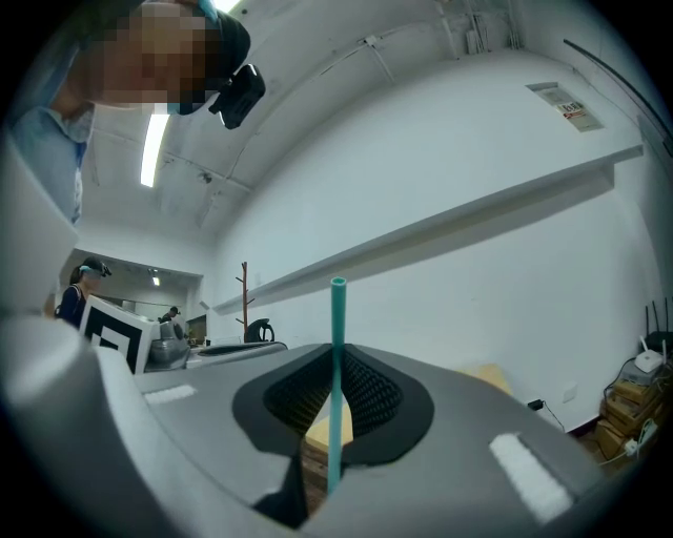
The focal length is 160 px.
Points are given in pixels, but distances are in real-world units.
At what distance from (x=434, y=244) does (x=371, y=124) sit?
3.504 ft

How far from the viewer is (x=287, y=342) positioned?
1.273 meters

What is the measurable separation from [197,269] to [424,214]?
356.7 centimetres

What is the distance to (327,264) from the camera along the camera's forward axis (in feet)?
3.603

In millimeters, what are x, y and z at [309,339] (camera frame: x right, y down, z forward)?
(-216, 563, 1142)

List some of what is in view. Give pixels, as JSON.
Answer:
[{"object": "teal straw", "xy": [339, 356]}]

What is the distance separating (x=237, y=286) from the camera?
1746mm

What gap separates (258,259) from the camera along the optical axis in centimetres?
152.1

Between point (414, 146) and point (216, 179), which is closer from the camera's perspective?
point (414, 146)

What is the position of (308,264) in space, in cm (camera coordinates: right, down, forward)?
(-20.0, -1.6, 107.2)

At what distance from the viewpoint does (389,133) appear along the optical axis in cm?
88.8

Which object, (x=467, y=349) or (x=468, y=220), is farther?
(x=468, y=220)

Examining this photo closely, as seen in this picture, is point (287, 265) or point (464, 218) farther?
point (287, 265)

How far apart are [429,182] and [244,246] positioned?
6.543 ft

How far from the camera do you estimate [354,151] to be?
3.419ft

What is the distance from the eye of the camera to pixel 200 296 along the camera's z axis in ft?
8.095

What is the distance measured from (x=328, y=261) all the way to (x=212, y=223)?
120.23 inches

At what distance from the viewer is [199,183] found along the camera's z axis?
1.856 meters
